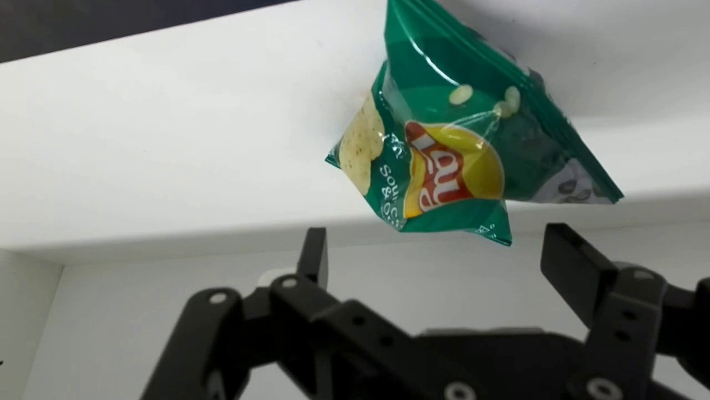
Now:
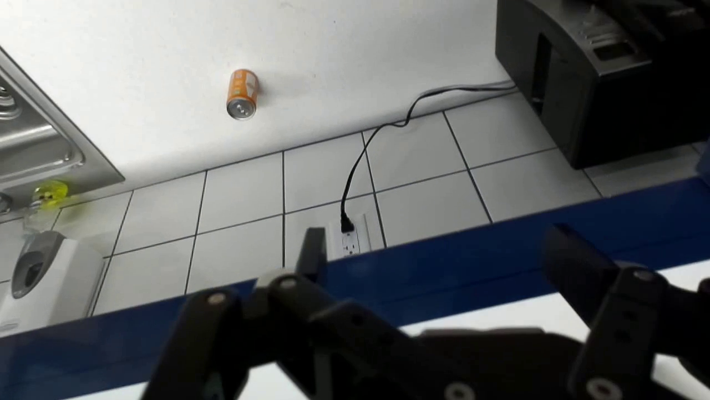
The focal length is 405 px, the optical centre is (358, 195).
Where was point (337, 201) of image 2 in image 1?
out of view
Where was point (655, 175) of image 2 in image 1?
out of view
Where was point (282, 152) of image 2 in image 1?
out of view
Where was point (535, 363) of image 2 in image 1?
on the gripper
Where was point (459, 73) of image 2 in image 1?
out of view
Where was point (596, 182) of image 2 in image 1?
out of view
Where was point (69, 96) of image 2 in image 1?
out of view
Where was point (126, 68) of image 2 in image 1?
out of view
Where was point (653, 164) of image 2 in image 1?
out of view
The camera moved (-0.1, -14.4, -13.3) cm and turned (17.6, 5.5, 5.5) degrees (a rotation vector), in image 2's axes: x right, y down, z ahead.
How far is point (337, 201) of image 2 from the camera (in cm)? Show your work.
In image 1: out of view, so can't triangulate
Depth ≈ 86.6 cm
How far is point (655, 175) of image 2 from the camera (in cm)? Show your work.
In image 1: out of view, so can't triangulate
Depth ≈ 74.4 cm
